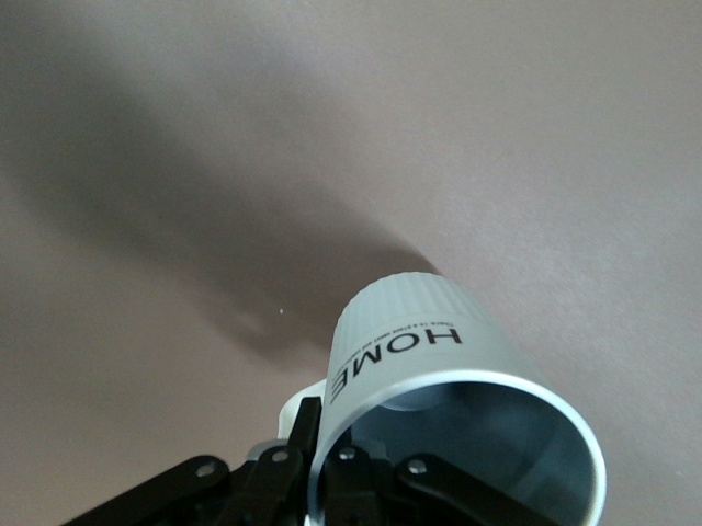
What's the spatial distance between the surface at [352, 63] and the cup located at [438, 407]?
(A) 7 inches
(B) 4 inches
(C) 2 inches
(A) 7 inches
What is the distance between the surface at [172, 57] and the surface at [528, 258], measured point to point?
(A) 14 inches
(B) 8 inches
(B) 8 inches
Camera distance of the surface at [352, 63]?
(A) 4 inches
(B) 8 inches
(B) 8 inches
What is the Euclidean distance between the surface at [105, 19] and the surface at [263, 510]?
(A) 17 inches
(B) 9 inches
(B) 9 inches
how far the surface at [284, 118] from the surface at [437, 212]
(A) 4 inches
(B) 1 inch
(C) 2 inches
(A) 4 inches
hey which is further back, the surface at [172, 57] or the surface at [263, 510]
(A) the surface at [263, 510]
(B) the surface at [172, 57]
(B) the surface at [172, 57]
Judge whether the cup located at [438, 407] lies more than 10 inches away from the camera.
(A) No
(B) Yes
(A) No
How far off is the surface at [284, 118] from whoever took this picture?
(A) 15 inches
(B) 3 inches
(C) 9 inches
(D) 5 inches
(C) 9 inches
